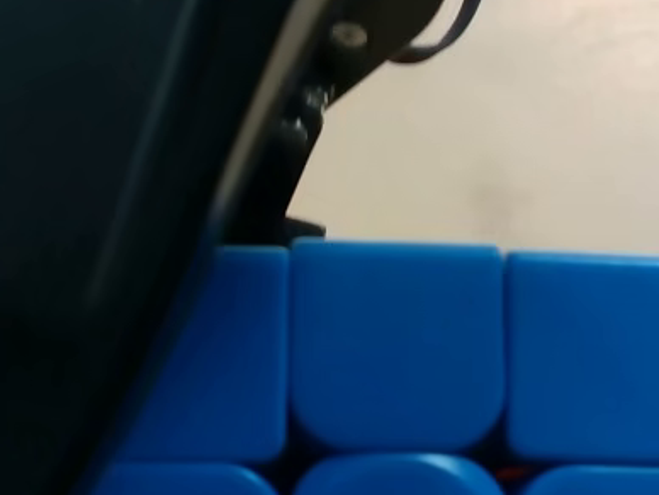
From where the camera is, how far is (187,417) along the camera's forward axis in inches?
3.23

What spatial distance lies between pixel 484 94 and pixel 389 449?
581 mm

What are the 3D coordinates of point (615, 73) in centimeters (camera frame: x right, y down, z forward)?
(17.6, -10.6, 64.5)

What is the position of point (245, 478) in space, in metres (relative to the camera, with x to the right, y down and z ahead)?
(-0.007, 0.018, 0.080)

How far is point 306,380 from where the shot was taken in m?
0.083

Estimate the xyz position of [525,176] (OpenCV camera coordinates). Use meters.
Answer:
(0.109, -0.040, 0.581)

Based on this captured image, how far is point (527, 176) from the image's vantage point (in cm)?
58.1

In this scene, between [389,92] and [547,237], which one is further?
[389,92]

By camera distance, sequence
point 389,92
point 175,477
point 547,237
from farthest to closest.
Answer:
point 389,92
point 547,237
point 175,477

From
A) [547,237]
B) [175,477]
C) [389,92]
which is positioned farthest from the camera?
[389,92]

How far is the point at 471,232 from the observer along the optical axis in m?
0.551

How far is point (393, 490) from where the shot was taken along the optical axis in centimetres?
8.1

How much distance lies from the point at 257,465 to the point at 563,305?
0.094 ft

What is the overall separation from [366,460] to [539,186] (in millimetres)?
507

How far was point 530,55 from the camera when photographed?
2.207 ft

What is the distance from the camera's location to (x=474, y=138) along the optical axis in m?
0.611

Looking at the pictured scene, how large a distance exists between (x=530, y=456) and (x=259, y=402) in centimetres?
2.2

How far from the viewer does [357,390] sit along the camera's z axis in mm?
83

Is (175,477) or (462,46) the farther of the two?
(462,46)

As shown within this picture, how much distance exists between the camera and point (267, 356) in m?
0.084

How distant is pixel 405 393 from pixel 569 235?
0.473 metres

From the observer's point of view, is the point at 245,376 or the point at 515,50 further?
the point at 515,50

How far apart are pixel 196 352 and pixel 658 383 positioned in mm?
38
